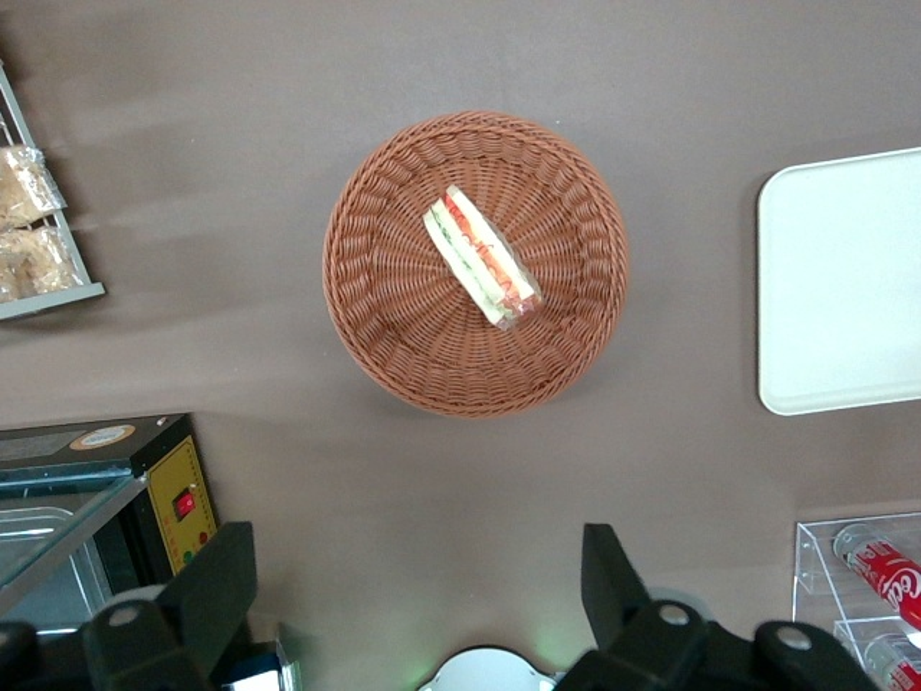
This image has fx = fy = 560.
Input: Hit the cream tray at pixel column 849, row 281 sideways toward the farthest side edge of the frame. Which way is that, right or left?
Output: Left.
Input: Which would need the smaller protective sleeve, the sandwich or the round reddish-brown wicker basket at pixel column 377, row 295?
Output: The sandwich.
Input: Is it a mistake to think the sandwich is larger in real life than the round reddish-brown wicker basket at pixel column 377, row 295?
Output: Yes.
